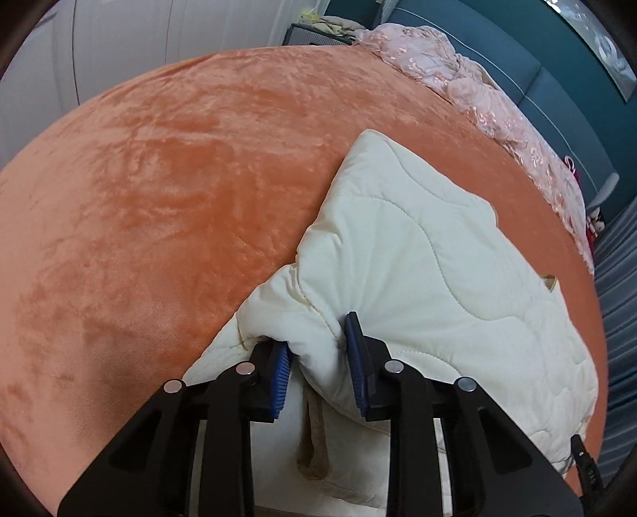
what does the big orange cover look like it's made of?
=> soft plush or velvet fabric
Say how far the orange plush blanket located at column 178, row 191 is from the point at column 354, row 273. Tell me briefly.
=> Straight line: 132 millimeters.
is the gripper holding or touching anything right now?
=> Yes, its jaws are at a fold of the white quilted fabric.
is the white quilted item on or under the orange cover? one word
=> on
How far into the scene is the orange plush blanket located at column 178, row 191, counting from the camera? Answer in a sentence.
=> That's 149 millimeters.
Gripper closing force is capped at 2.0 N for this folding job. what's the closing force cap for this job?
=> The closing force is capped at 2.0 N.
